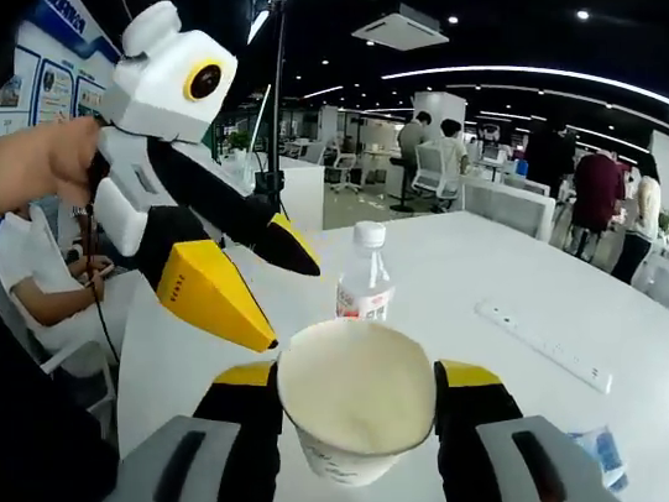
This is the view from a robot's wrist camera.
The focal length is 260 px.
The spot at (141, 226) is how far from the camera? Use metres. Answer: 0.07 metres
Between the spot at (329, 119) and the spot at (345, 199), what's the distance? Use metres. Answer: 2.27 metres
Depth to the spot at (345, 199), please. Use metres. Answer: 4.06 metres
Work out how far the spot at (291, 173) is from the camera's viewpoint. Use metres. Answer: 2.00 metres
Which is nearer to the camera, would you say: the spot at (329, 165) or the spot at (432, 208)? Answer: the spot at (432, 208)
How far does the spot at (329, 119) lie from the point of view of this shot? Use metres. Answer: 5.09 metres
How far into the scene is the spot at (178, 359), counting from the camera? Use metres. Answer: 0.30 metres
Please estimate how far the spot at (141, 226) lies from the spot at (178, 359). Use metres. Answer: 0.31 metres
